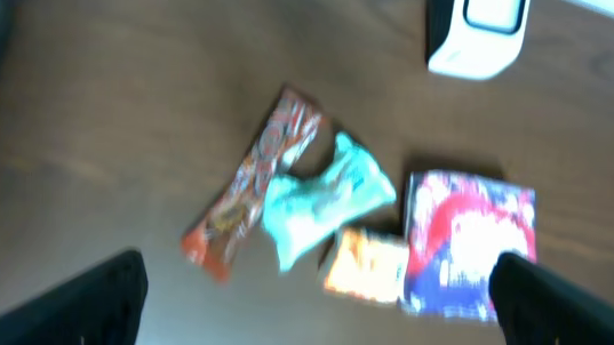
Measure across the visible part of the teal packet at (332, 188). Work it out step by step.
Actual span ≈ 11.6 cm
Edges: (268, 231), (375, 161)
Apparent span = √((375 - 268)² + (231 - 161)²) = 128 px
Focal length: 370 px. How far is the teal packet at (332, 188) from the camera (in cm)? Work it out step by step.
Distance = focal length · actual span / apparent span = 370 · 11.6 / 128 = 33.5 cm
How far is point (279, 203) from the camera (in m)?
0.309
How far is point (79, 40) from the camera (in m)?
0.326
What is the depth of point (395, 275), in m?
0.321
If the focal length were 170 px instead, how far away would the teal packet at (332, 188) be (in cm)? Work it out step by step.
Distance = focal length · actual span / apparent span = 170 · 11.6 / 128 = 15.4 cm
